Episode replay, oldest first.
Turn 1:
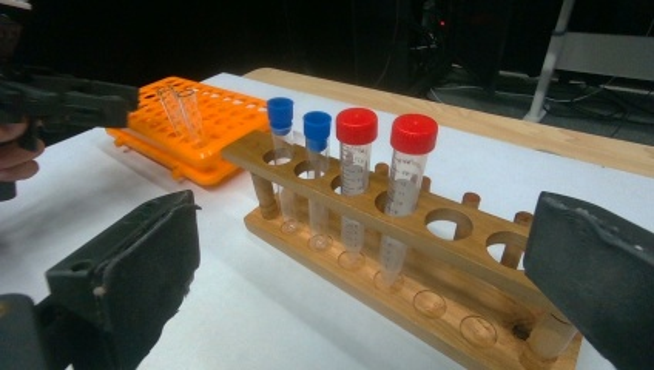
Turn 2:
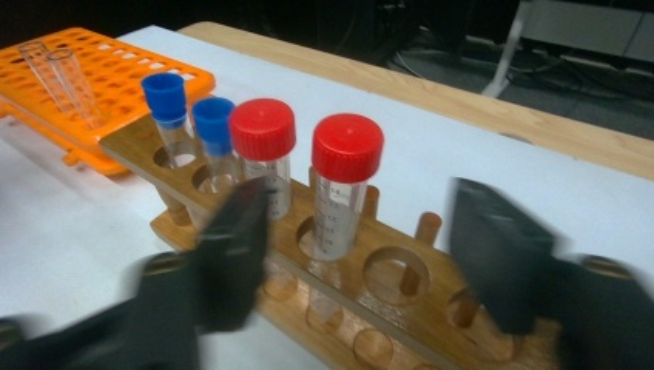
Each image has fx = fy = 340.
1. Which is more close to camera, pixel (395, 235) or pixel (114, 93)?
pixel (395, 235)
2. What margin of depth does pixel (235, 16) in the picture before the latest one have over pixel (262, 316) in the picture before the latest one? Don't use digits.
one thousand two hundred twenty-one millimetres
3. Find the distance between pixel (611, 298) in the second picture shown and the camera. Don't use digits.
fifty-three millimetres
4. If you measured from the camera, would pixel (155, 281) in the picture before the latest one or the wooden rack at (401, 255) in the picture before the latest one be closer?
pixel (155, 281) in the picture before the latest one
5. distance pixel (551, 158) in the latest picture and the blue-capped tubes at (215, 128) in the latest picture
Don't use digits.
two hundred eighty-one millimetres
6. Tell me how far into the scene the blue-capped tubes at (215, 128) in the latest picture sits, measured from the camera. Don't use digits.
one hundred twenty-four millimetres
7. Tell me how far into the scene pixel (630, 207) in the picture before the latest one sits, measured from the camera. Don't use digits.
two hundred seventy-two millimetres
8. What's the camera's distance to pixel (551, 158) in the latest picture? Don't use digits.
two hundred eighty-two millimetres
